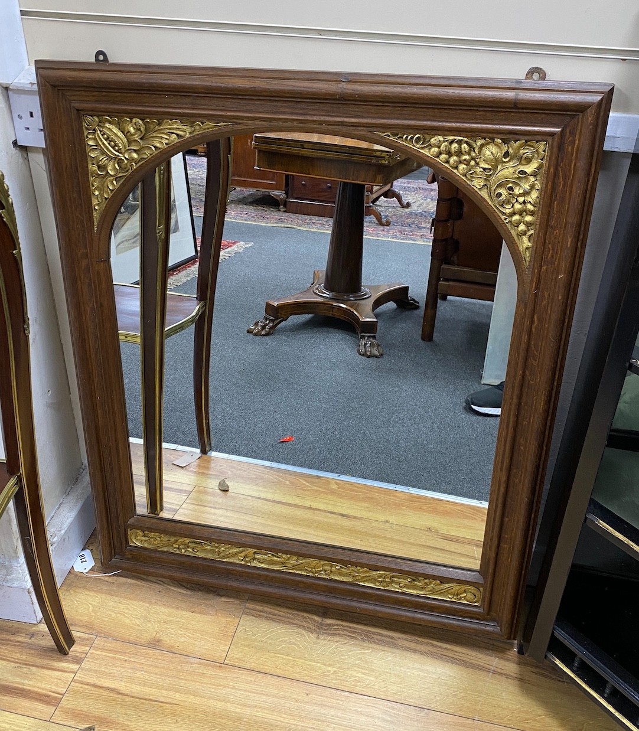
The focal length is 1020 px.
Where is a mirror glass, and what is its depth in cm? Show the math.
Location: (313, 367)
Endpoints: (296, 133), (366, 548)
Span in pixels = sqrt((366 - 296)**2 + (548 - 133)**2) = 421 px
Actual span ~ 78.9 cm
Depth = focal length * actual span / span in pixels = 1020 * 78.9 / 421 = 191.2 cm
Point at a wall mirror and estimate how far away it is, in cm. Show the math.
Location: (418, 426)
Endpoints: (256, 70), (405, 618)
Span in pixels = sqrt((405 - 256)**2 + (618 - 70)**2) = 568 px
Actual span ~ 99.7 cm
Depth = focal length * actual span / span in pixels = 1020 * 99.7 / 568 = 179.0 cm
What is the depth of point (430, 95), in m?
1.46
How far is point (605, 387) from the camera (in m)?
1.48
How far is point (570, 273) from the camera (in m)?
1.51
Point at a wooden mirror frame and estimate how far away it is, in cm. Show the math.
Location: (369, 109)
Endpoints: (233, 69), (479, 631)
Span in pixels = sqrt((479 - 233)**2 + (631 - 69)**2) = 613 px
Actual span ~ 93.8 cm
Depth = focal length * actual span / span in pixels = 1020 * 93.8 / 613 = 156.1 cm
